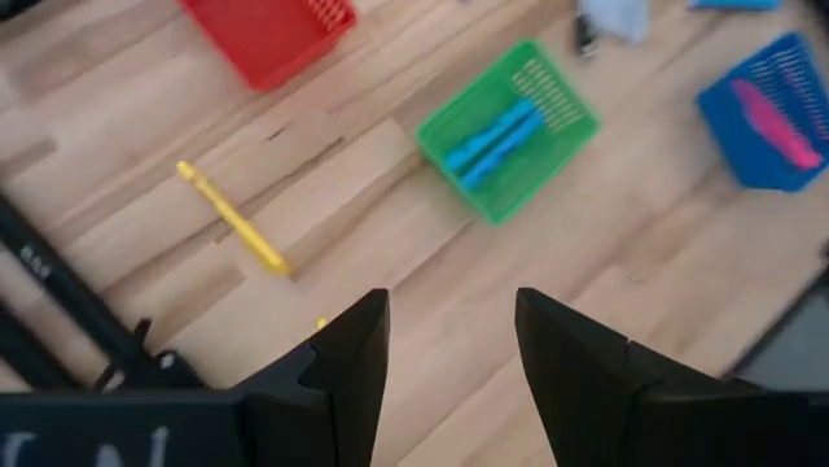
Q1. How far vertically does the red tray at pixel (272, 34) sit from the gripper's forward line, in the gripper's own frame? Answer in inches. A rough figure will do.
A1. 4 inches up relative to the gripper axis.

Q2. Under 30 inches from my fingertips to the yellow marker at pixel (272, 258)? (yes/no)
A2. Yes.

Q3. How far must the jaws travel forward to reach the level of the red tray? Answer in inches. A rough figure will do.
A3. Roughly 13 inches.

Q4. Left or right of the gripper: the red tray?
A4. Looks like left.

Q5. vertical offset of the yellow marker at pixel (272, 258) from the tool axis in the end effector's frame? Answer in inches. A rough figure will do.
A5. Go 4 inches down.

